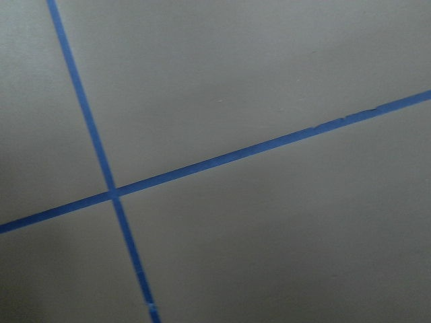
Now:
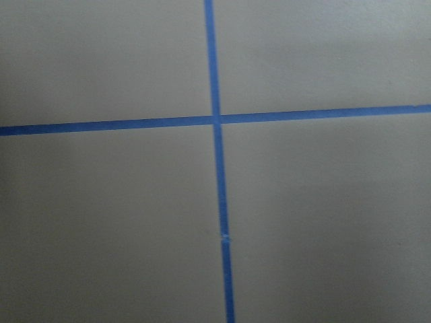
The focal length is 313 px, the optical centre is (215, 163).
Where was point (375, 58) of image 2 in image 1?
[258, 89]
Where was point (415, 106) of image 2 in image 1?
[314, 127]
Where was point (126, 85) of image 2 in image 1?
[22, 183]
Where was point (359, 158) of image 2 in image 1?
[267, 196]
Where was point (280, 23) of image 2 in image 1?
[151, 83]
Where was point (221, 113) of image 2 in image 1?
[116, 186]
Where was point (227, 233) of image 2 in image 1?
[152, 301]
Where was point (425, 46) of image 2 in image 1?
[311, 61]
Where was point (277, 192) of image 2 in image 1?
[191, 251]
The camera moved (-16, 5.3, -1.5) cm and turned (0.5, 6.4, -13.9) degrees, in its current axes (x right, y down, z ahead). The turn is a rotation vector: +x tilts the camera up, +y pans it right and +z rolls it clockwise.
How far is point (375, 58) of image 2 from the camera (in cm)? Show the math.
In image 1: (258, 89)
Lens distortion: small
Corrected for the turn = (258, 89) rotated by (-0.5, -6.4, 13.9) degrees = (239, 101)
Disparity in x = 239 - 375 = -136 px
Pixels from centre = 239 - 215 = 24 px
Depth = (focal length * move right - pixels from centre * move ahead) / disparity = (313 * (-16) - 24 * (-1.5)) / (-136) = (-5008 - (-36)) / (-136) = -4972 / (-136) = 36.6 cm
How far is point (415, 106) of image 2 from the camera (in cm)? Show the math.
In image 1: (314, 127)
Lens distortion: small
Corrected for the turn = (314, 127) rotated by (-0.5, -6.4, 13.9) degrees = (282, 151)
Disparity in x = 282 - 415 = -133 px
Pixels from centre = 282 - 215 = 67 px
Depth = (focal length * move right - pixels from centre * move ahead) / disparity = (313 * (-16) - 67 * (-1.5)) / (-133) = (-5008 - (-100.5)) / (-133) = -4907.5 / (-133) = 36.9 cm
